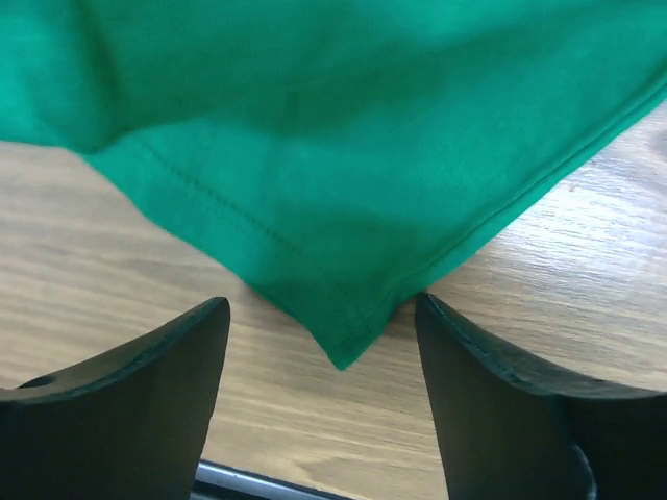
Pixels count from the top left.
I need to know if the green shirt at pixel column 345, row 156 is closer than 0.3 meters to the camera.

yes

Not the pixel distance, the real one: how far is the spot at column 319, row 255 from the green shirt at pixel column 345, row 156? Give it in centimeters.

3.7

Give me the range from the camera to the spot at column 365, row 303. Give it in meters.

0.155

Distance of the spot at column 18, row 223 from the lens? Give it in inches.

6.8

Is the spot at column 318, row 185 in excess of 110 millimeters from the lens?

yes

